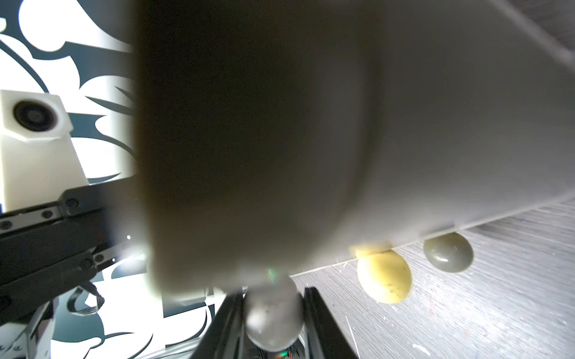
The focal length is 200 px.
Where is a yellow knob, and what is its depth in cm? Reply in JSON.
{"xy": [384, 277], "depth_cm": 11.4}
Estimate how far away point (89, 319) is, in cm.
56.5
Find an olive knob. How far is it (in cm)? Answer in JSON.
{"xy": [448, 253], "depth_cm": 14.5}
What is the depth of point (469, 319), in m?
0.171
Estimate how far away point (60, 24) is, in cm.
45.3
